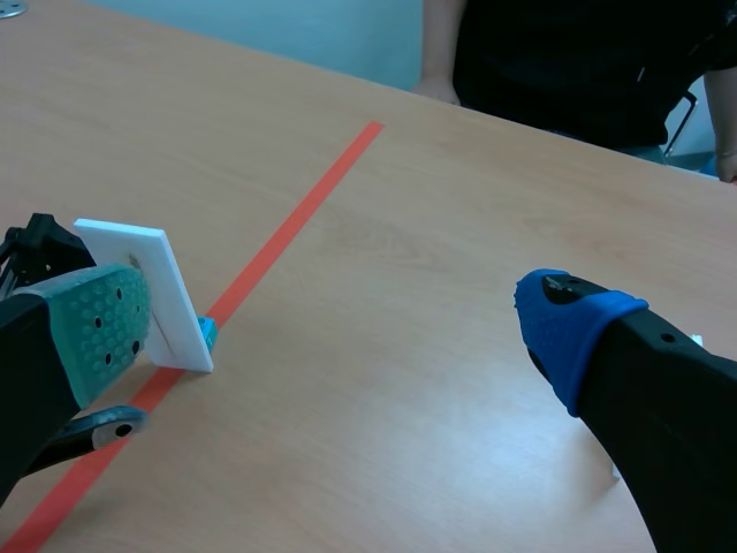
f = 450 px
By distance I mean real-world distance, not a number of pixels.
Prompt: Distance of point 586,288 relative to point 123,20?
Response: About 880mm, straight-line.

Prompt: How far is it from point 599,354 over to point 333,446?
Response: Close to 268mm.

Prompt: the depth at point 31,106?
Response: About 562mm.

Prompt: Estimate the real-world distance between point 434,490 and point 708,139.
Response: Just about 1724mm.

